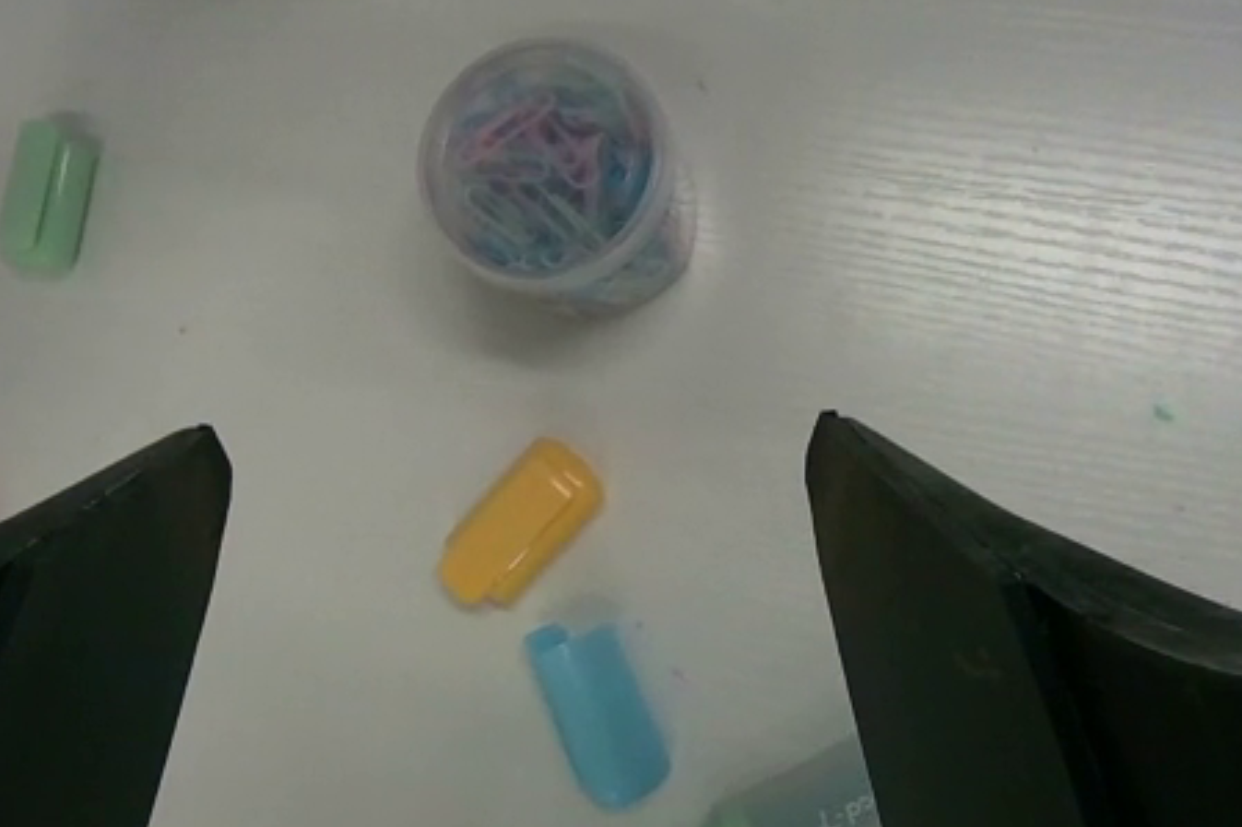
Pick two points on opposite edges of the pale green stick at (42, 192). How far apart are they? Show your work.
Physical span ~ 2.4 cm
Endpoints: (7, 185), (88, 202)
Span in pixels = sqrt((88 - 7)**2 + (202 - 185)**2) = 83 px
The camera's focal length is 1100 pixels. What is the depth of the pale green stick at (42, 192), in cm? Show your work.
Depth = focal length * physical span / span in pixels = 1100 * 2.4 / 83 = 31.8 cm
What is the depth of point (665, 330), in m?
0.289
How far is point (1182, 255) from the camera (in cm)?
25.9
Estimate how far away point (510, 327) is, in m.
0.300
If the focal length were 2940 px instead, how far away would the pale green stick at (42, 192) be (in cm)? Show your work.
Depth = focal length * physical span / span in pixels = 2940 * 2.4 / 83 = 85.0 cm
